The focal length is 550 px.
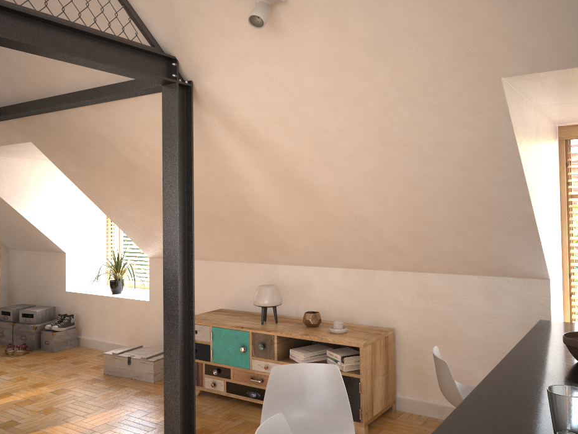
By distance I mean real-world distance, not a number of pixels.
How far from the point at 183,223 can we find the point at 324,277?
5.54 ft

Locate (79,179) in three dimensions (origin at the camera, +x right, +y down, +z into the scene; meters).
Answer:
(-1.92, -0.35, 4.99)

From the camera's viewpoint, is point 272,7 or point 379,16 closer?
point 379,16

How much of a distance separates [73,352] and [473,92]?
5.27 m

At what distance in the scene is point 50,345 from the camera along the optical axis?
6.25 metres

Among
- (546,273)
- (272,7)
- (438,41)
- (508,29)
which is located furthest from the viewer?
(546,273)

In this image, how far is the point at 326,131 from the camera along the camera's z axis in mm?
3337

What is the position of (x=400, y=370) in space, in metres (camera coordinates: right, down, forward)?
(0.87, 1.20, 4.36)

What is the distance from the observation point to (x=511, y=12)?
2.33 m

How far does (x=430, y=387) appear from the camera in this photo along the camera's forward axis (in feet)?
13.9

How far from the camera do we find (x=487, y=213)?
3.44 metres

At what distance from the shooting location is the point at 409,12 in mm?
2494

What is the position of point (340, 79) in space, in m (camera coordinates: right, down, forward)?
(0.28, -0.75, 2.96)

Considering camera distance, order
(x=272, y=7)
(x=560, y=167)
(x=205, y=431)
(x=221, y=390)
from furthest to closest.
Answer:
(x=221, y=390) > (x=560, y=167) > (x=205, y=431) > (x=272, y=7)

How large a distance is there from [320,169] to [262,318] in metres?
1.51

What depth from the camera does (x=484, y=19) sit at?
7.87ft

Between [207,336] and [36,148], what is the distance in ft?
8.14

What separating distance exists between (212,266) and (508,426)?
397 centimetres

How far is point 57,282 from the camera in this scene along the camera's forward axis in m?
6.78

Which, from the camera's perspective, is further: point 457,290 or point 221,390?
point 221,390

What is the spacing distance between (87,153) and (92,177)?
371 mm

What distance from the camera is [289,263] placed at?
488 centimetres

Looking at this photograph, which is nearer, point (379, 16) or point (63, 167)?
point (379, 16)
